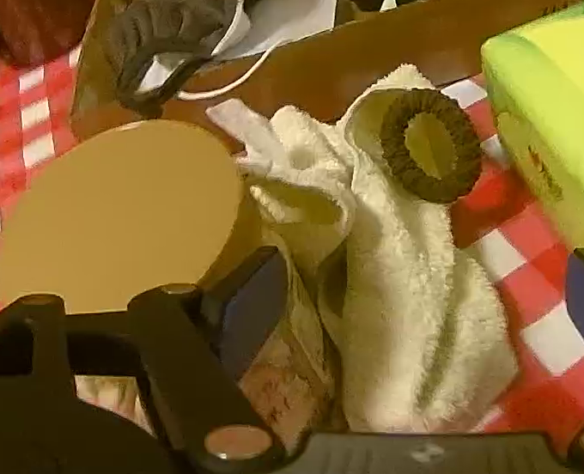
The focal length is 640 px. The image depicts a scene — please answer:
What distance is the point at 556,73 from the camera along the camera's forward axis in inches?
9.71

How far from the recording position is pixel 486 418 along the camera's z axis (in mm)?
253

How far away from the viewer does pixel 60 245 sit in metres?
0.20

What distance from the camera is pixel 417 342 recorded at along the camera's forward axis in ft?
0.79

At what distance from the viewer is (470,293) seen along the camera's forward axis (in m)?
0.26

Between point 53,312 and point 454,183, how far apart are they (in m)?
0.22

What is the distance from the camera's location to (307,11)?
426mm

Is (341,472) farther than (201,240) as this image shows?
No

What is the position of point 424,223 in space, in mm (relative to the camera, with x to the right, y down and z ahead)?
(58, -6, 278)

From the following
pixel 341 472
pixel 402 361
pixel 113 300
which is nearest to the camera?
pixel 341 472

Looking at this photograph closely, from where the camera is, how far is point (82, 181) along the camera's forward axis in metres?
0.22

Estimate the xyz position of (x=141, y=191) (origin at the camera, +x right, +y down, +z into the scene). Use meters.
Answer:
(-0.049, -0.013, 0.205)

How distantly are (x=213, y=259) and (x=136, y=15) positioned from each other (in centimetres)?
26.0

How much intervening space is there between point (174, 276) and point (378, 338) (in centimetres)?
9.8

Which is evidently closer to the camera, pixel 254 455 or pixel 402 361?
pixel 254 455

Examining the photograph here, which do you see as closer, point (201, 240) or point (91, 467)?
point (91, 467)

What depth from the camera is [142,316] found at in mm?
100

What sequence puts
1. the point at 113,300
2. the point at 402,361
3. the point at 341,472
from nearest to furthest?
1. the point at 341,472
2. the point at 113,300
3. the point at 402,361

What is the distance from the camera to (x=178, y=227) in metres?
0.19

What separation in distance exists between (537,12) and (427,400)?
0.24 meters

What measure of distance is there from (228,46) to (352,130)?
118mm

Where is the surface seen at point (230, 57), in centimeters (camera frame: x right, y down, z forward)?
(-3.8, -10.4, 36.9)

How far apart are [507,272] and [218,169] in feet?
0.52
